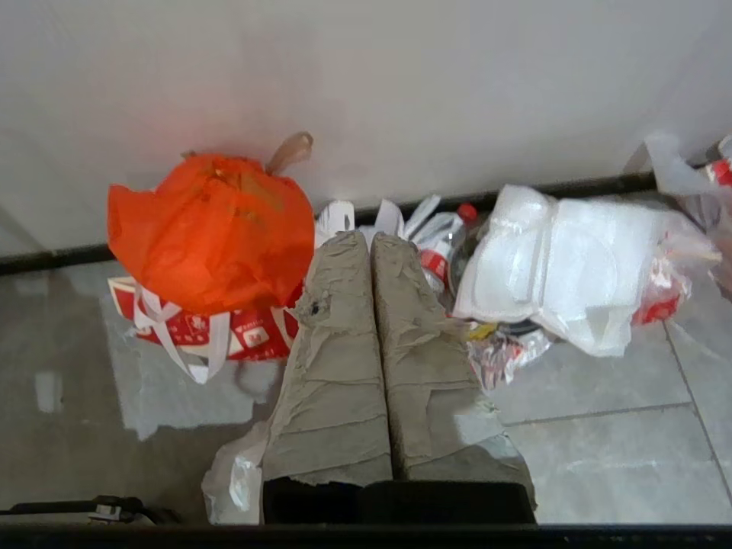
> Is the spot at pixel (34, 167) more distant from the camera than 43 centimeters? Return a boolean.
True
> What distance separates the spot at pixel (691, 399) from the camera?
Approximately 76.3 centimeters
> Tell me how far into the scene the spot at pixel (73, 318) sits, measured from the camera.
Approximately 79.7 centimeters
> Need depth of the spot at pixel (29, 170) from the camera.
Approximately 61.0 centimeters
> Distance of the spot at pixel (608, 32) from the lens?
Approximately 55.7 centimeters
> How far into the scene is the spot at pixel (107, 400), counting from the camera?
Approximately 74.5 centimeters
> dist the spot at pixel (34, 167) to the spot at pixel (29, 170)?
Approximately 1.2 centimeters
> I'd like the distance from the camera to the spot at pixel (30, 106).
Approximately 51.6 centimeters
